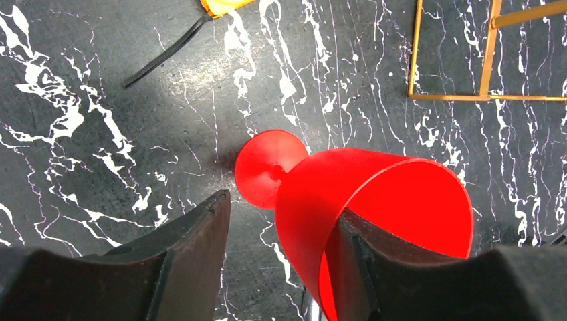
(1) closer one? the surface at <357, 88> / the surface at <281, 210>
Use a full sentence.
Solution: The nearer to the camera, of the surface at <357, 88> and the surface at <281, 210>, is the surface at <281, 210>.
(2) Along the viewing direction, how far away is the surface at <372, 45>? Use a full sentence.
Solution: The distance between the lens and the surface at <372, 45> is 11 in.
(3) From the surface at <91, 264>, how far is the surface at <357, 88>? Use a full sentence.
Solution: The 3D distance between the surface at <91, 264> and the surface at <357, 88> comes to 11 in.
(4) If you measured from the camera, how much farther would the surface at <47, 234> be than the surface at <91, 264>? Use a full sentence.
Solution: Seen from the camera, the surface at <47, 234> lies further off than the surface at <91, 264> by about 7 in.
